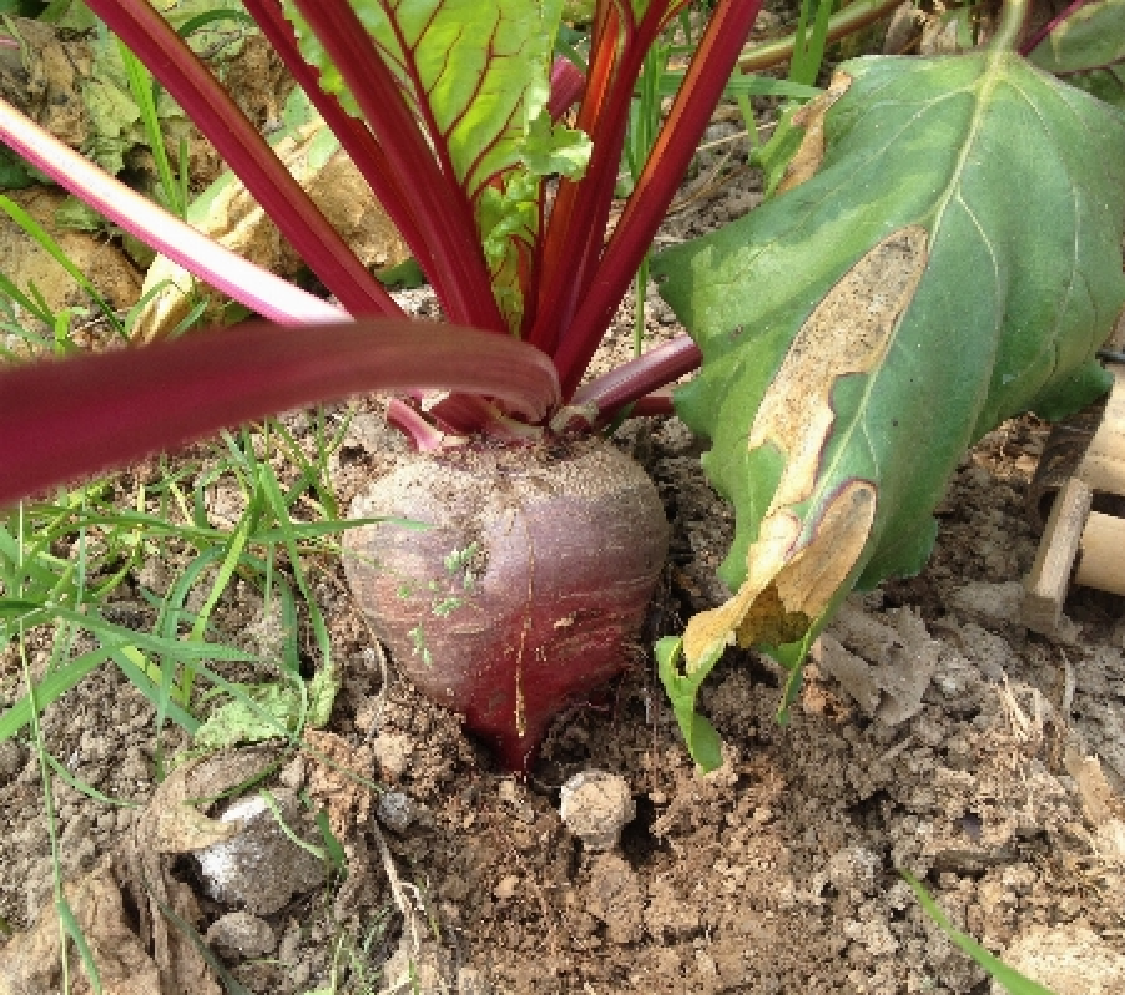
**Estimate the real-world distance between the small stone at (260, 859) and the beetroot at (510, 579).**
around 10.3 cm

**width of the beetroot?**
around 8.8 cm

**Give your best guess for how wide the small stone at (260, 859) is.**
around 3.1 cm

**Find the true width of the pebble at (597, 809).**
around 2.1 cm

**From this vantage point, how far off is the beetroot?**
around 53.0 cm

